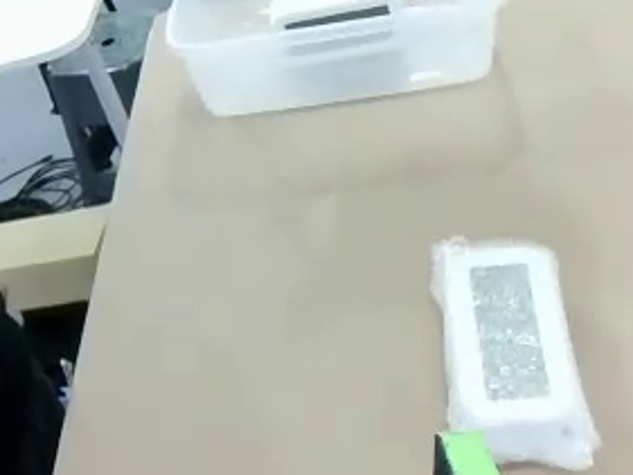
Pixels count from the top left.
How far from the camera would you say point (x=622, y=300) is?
around 0.595 meters
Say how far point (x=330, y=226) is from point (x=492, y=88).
around 0.234 meters
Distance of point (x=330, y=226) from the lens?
around 0.697 meters
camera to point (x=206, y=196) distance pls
around 0.747 meters
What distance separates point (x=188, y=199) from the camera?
around 0.751 meters
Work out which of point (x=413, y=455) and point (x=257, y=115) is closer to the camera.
point (x=413, y=455)
